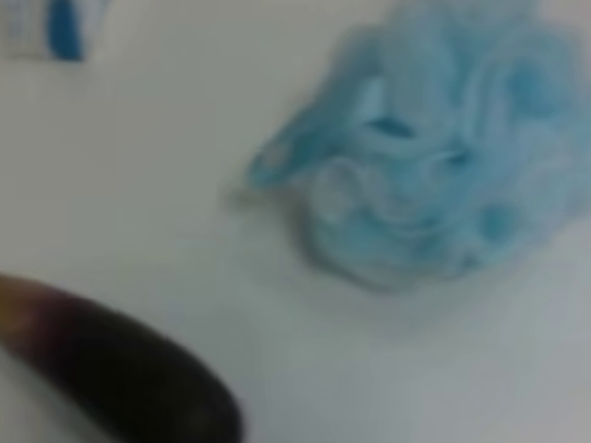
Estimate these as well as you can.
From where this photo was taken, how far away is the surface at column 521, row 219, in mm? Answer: 363 millimeters.
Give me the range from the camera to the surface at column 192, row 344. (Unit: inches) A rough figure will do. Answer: 16 inches.
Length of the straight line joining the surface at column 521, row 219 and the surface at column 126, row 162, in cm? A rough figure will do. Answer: 21 centimeters.
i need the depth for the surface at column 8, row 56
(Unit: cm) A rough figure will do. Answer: 53 centimeters.
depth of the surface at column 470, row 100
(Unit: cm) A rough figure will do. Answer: 35 centimeters.
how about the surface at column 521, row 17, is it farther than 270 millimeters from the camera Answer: Yes.
